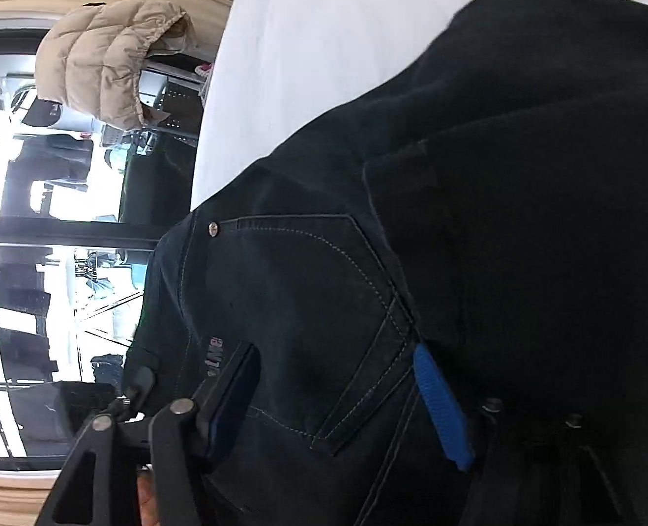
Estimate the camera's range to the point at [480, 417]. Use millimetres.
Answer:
67 millimetres
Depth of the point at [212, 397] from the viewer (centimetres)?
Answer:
8 centimetres
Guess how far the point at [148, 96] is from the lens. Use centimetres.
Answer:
116 centimetres
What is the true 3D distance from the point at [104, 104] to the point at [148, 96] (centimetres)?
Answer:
49 centimetres
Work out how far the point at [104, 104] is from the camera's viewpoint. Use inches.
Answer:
30 inches
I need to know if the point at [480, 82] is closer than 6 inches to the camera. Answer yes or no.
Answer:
yes
